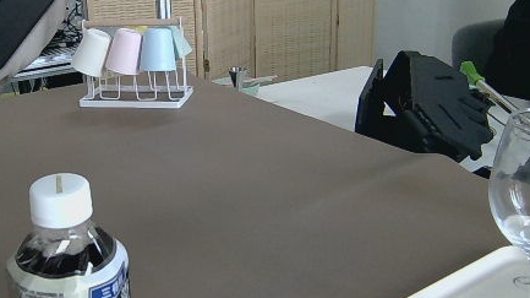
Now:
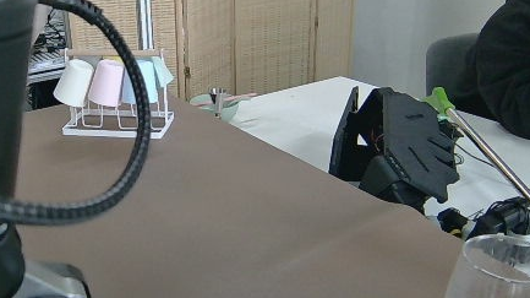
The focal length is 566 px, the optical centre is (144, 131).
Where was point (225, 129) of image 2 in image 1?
[245, 99]
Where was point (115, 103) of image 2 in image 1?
[133, 71]
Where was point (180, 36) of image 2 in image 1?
[199, 29]
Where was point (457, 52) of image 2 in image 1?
[484, 37]
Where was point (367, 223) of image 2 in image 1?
[397, 171]
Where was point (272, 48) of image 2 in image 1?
[292, 46]
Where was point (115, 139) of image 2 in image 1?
[133, 109]
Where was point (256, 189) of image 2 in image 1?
[278, 146]
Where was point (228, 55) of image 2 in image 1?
[247, 52]
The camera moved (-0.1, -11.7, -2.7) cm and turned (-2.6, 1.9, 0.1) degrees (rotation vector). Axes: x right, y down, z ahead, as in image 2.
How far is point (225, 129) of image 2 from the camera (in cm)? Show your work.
Same point in image 1: (245, 99)
Lens distortion: small
Without the rotation = (245, 99) rotated by (2.6, -1.9, -0.1) degrees = (226, 73)
Shift in y = 73 - 129 = -56 px
Pixels from centre = 73 - 131 = -58 px
Depth = (focal length · move down - pixels from centre · move ahead) / shift = (566 · (-11.7) - (-58) · (-2.7)) / (-56) = (-6622.2 - 156.6) / (-56) = -6778.8 / (-56) = 121.0 cm
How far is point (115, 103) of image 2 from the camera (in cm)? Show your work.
Same point in image 1: (133, 71)
Lens distortion: small
Without the rotation = (133, 71) rotated by (2.6, -1.9, -0.1) degrees = (114, 45)
Shift in y = 45 - 103 = -58 px
Pixels from centre = 45 - 131 = -86 px
Depth = (focal length · move down - pixels from centre · move ahead) / shift = (566 · (-11.7) - (-86) · (-2.7)) / (-58) = (-6622.2 - 232.2) / (-58) = -6854.4 / (-58) = 118.2 cm
